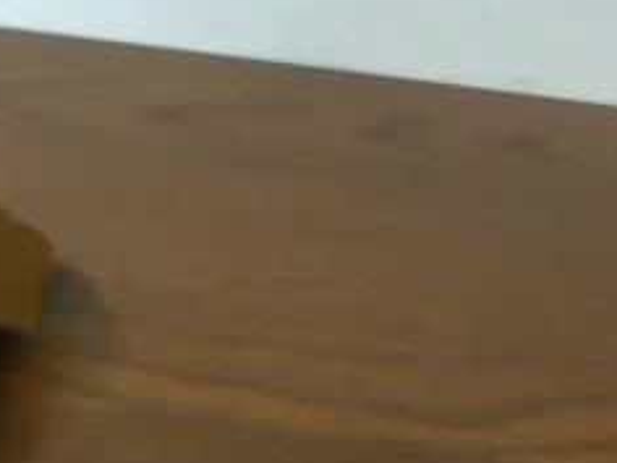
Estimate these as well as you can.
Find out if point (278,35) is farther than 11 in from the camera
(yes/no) Yes
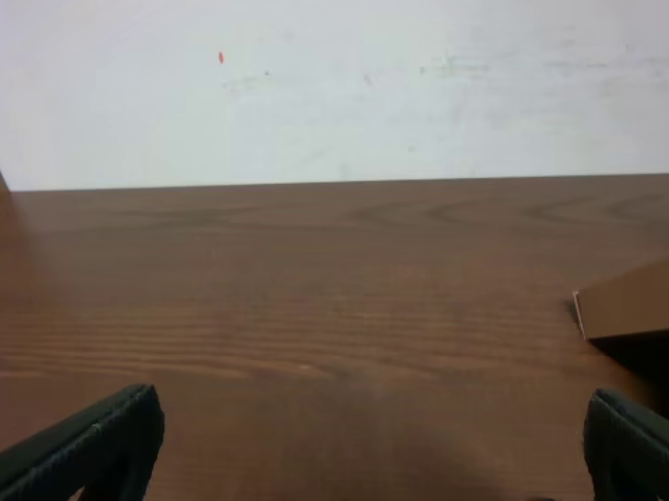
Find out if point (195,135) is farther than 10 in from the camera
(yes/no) Yes
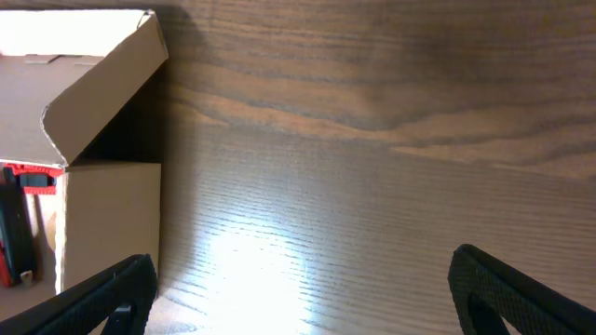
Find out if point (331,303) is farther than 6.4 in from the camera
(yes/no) Yes
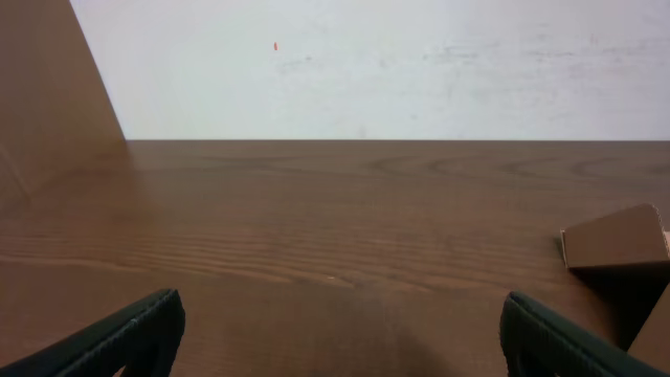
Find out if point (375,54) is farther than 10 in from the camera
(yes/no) Yes
